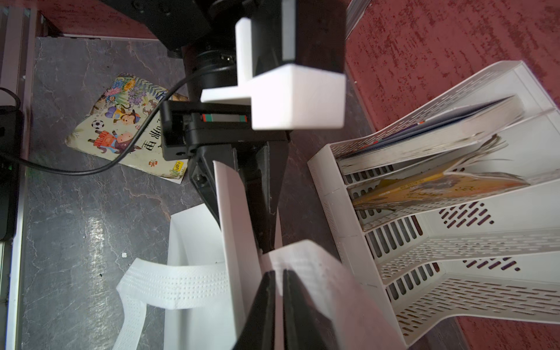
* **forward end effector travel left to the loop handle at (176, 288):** 0.02 m.
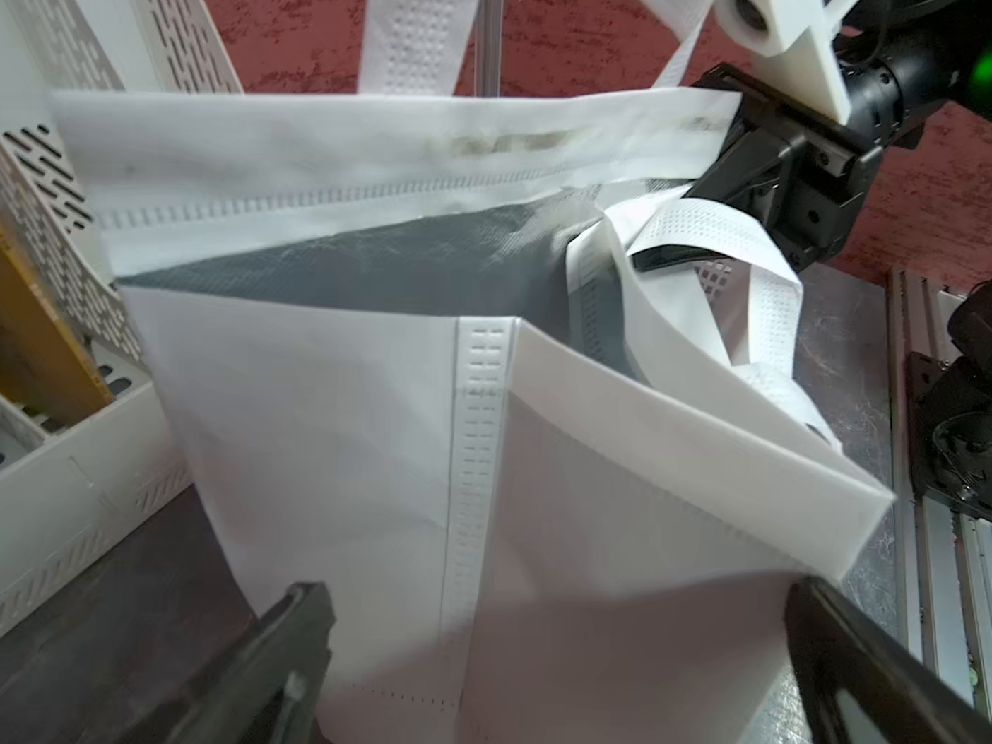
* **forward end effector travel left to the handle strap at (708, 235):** 0.14 m.
